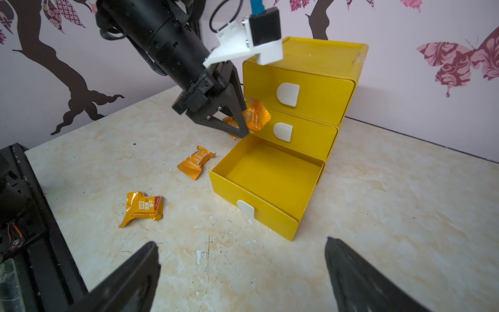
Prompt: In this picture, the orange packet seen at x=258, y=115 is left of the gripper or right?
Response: Right, judging by the image.

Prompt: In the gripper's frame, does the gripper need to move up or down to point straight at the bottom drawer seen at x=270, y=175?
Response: In the gripper frame, the vertical direction toward the bottom drawer seen at x=270, y=175 is down.

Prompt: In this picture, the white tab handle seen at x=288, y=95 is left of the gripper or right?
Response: Right, judging by the image.

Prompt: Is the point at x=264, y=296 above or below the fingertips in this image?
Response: In the image, the point at x=264, y=296 is below the fingertips.

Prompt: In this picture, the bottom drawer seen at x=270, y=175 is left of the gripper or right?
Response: Right, judging by the image.

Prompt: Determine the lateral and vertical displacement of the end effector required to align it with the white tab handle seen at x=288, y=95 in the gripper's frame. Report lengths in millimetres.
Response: It's 74 mm to the right and 33 mm up.

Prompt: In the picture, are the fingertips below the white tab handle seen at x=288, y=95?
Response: Yes.

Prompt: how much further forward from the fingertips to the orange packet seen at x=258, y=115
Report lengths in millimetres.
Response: Roughly 192 mm ahead of the tips.

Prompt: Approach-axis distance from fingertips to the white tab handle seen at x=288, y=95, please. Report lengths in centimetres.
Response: 24.7 cm more.

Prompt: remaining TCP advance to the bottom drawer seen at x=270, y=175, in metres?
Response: Something like 0.287 m.

